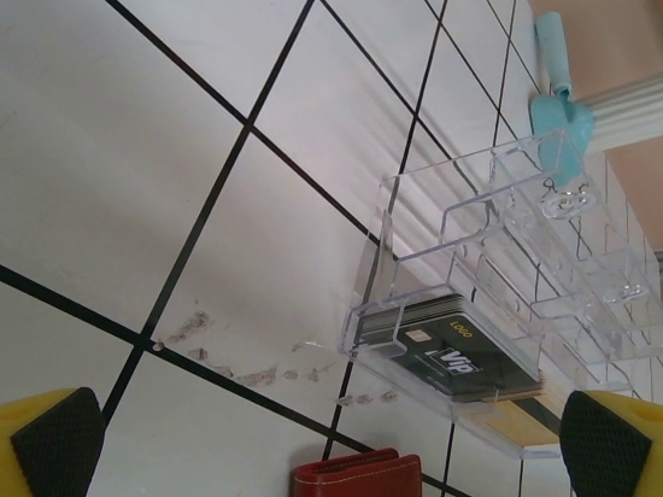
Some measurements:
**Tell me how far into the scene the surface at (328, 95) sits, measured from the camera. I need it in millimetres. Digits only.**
245

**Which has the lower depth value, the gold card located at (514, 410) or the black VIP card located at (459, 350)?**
black VIP card

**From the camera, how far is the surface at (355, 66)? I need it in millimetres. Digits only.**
266

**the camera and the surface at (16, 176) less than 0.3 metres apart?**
yes

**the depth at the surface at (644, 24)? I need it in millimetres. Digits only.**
542

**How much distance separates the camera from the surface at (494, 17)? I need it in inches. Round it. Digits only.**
17

